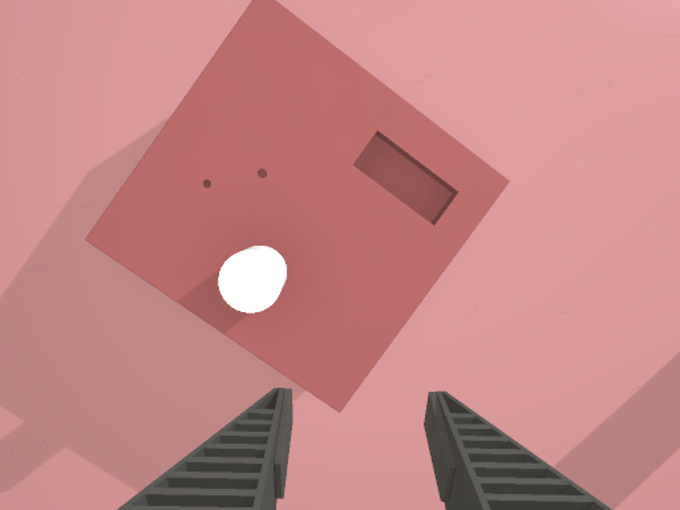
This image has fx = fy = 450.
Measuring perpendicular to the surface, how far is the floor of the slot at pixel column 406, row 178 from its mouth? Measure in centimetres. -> 1.1 centimeters
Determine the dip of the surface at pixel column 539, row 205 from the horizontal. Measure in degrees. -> 0 deg
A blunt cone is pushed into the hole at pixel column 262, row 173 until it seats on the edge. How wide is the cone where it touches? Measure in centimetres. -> 0.5 centimeters
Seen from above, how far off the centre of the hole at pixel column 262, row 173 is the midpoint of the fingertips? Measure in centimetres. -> 9.4 centimeters
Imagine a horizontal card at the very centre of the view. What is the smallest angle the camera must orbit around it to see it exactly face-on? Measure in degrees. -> 6 deg
